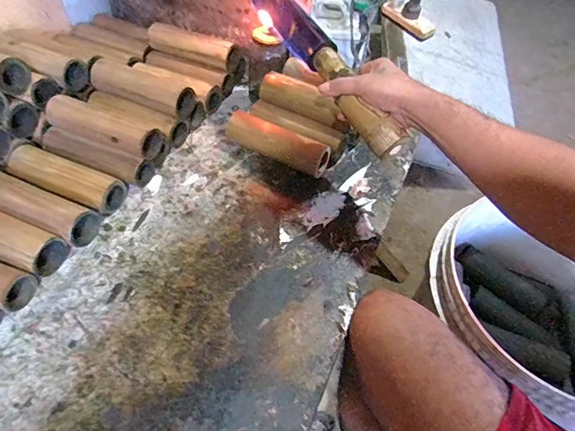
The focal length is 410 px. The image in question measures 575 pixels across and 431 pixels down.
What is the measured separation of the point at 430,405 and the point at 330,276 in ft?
0.65

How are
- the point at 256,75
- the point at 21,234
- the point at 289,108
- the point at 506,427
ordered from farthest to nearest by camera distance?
the point at 256,75 → the point at 289,108 → the point at 21,234 → the point at 506,427

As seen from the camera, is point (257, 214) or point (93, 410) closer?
point (93, 410)

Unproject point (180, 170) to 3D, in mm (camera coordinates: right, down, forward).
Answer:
(-180, -77, 684)

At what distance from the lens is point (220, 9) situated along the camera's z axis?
77.5 centimetres

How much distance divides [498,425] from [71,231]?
0.56m

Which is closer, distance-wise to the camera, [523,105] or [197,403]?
[197,403]

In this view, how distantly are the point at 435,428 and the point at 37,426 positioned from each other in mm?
416

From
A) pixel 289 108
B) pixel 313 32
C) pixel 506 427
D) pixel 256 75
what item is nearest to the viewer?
pixel 506 427

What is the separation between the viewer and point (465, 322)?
1.927ft

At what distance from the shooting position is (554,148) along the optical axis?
1.309ft

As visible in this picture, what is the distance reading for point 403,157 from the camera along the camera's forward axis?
2.364 feet

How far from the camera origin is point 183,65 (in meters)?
0.79

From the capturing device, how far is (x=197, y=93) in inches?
28.98

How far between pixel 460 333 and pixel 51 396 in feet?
1.79

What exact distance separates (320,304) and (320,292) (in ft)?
0.06

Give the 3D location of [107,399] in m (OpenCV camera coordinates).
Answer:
(-0.196, 0.200, 0.445)

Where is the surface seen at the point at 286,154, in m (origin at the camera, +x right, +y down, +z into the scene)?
(-0.002, -0.101, 0.668)

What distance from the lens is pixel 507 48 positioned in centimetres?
129.5

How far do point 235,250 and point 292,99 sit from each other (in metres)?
0.28

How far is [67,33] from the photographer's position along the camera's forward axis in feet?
2.69

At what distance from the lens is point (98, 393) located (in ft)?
1.47

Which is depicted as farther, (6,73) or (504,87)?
(504,87)
